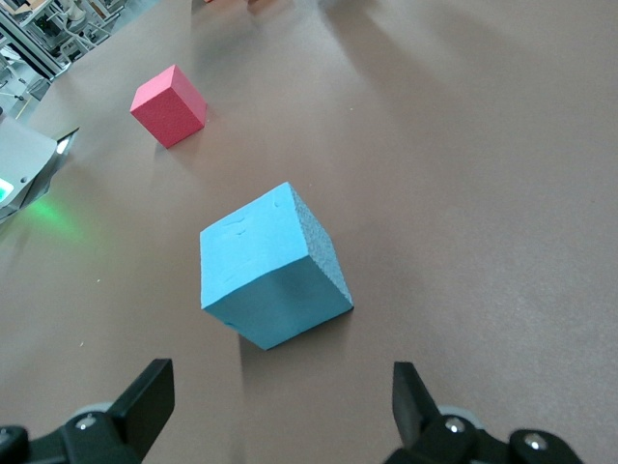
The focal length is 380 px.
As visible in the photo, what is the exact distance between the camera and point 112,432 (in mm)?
103

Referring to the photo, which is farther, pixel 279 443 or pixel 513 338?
pixel 279 443

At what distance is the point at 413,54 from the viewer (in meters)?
0.348

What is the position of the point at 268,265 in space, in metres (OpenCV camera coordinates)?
(-0.021, 0.016, 0.185)

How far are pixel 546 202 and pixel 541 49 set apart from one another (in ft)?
0.479

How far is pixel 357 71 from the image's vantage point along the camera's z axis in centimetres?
37.4

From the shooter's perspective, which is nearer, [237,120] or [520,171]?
[520,171]

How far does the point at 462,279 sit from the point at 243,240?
12.0 centimetres

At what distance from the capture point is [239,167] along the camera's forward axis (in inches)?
14.46

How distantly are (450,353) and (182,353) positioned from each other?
178 mm

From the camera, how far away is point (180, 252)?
1.084ft

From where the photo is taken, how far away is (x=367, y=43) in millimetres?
397

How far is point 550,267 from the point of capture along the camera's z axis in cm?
18.4

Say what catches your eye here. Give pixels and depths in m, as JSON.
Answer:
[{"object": "free block", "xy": [272, 266], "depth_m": 0.184}, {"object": "red cube", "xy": [170, 106], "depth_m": 0.430}]

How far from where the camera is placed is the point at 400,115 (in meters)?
0.305

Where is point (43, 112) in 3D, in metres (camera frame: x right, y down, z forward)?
(-0.664, -0.300, 0.918)

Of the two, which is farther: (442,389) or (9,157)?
(9,157)

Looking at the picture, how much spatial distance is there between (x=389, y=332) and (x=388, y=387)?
1.14 inches
